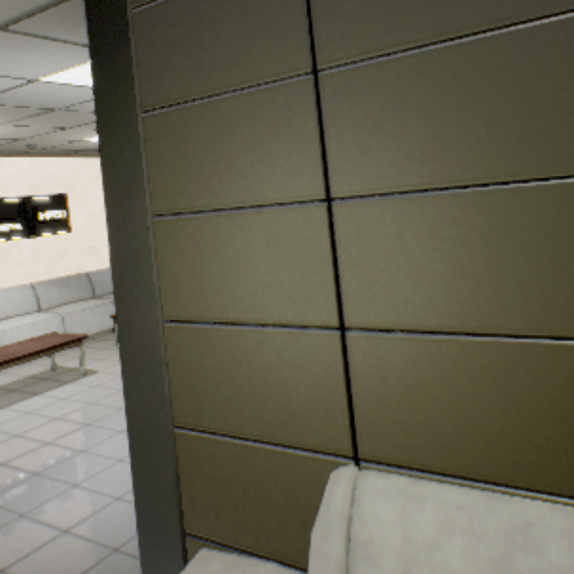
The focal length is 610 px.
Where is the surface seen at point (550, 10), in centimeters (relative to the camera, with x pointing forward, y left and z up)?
(186, -81, 86)

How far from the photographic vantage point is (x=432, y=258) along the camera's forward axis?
7.22 ft

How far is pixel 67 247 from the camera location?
429 inches

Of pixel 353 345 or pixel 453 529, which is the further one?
pixel 353 345

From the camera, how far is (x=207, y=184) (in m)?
2.63

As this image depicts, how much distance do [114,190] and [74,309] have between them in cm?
774

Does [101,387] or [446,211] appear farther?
[101,387]

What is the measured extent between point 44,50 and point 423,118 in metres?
2.83

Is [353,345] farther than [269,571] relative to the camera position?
No

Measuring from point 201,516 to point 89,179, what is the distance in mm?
9551

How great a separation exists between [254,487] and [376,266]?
3.78 ft

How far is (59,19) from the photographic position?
317cm

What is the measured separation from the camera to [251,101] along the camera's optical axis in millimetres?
2443

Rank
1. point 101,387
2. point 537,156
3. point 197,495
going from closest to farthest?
point 537,156 < point 197,495 < point 101,387

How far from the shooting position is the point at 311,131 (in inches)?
91.9

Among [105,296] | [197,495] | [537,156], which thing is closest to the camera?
[537,156]

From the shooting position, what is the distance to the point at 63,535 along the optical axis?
431 cm

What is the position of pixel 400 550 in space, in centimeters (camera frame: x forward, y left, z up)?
(224, -36, -85)

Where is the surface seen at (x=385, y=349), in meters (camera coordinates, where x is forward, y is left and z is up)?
(2.36, -0.35, -0.21)

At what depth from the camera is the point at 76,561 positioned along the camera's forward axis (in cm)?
400

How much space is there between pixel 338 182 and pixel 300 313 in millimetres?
555

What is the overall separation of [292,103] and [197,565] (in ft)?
6.54

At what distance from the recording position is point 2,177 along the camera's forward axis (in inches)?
381
